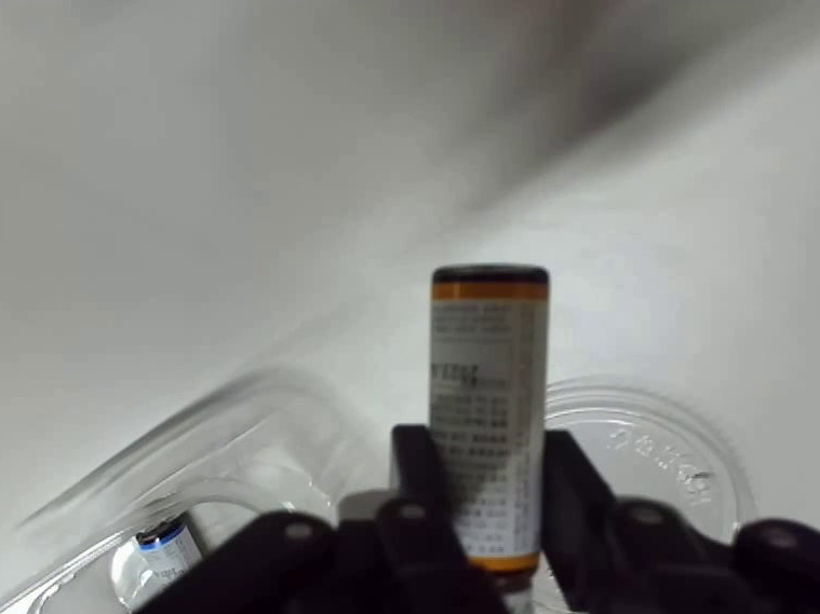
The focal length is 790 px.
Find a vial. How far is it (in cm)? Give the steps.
Location: (488, 398)
Edges: (439, 449), (542, 452)
Size in pixels = sqrt((542 - 439)**2 + (452 - 449)**2) = 103 px
Real size ~ 2.0 cm
Depth = focal length * real size / size in pixels = 790 * 2.0 / 103 = 15.3 cm
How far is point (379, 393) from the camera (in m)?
0.344
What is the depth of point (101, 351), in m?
0.370
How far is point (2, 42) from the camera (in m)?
0.318
